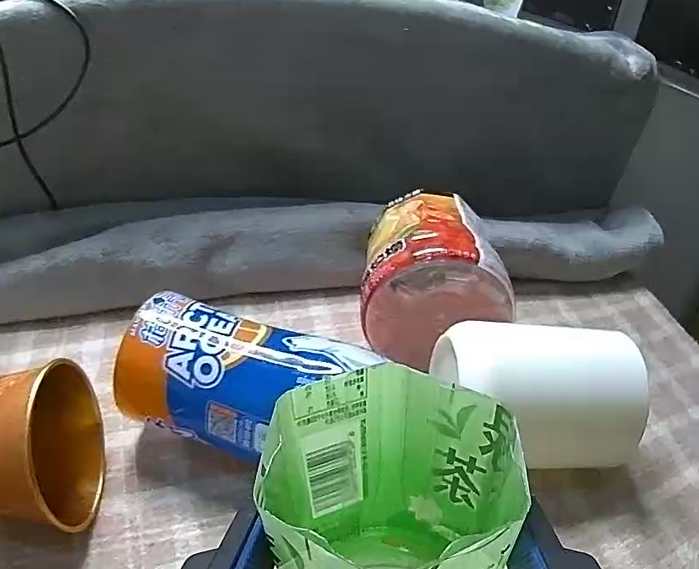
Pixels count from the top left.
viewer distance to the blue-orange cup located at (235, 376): 8 in.
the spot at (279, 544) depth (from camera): 4 in.
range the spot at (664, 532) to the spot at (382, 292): 8 in.
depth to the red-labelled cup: 10 in.
